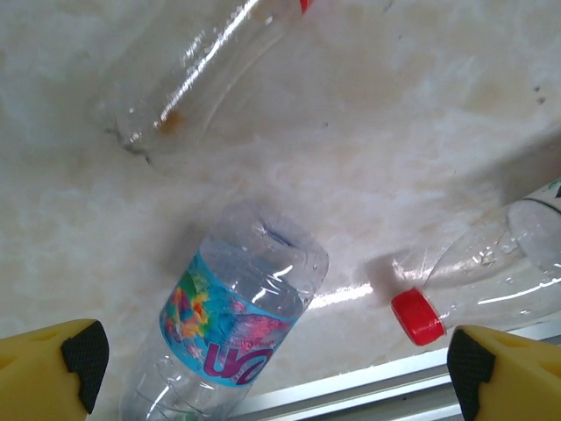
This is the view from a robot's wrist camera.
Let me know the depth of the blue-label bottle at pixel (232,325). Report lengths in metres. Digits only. 0.167
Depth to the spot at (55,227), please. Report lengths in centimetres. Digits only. 23.3
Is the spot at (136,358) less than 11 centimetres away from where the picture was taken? No
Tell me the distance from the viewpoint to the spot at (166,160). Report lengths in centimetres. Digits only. 22.7
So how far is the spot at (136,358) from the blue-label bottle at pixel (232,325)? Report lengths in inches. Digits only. 4.9
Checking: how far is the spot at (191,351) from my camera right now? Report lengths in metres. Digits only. 0.172
